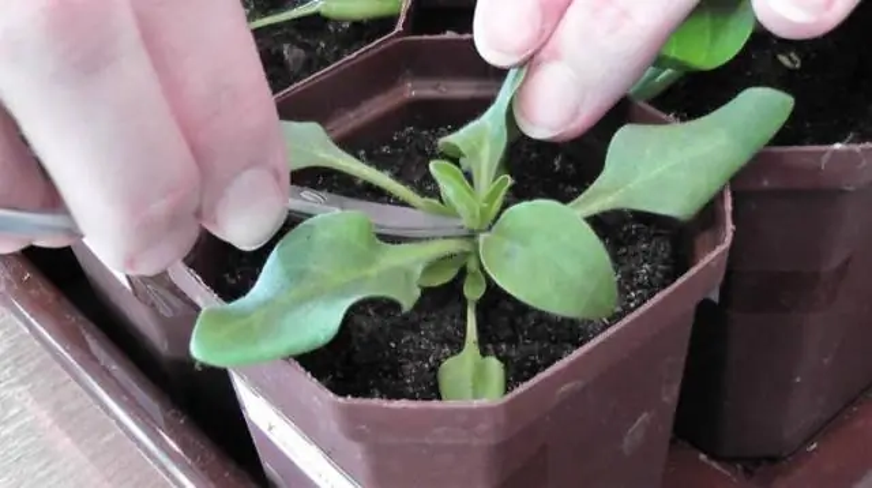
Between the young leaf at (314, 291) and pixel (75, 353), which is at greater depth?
Pixel (75, 353).

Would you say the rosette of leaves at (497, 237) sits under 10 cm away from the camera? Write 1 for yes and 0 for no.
0

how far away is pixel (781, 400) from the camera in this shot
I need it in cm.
38.6 cm.

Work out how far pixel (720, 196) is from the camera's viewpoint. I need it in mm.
323 mm.

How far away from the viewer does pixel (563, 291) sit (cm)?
29.5 cm.

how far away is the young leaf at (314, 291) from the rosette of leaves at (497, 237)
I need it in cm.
3.4 cm.

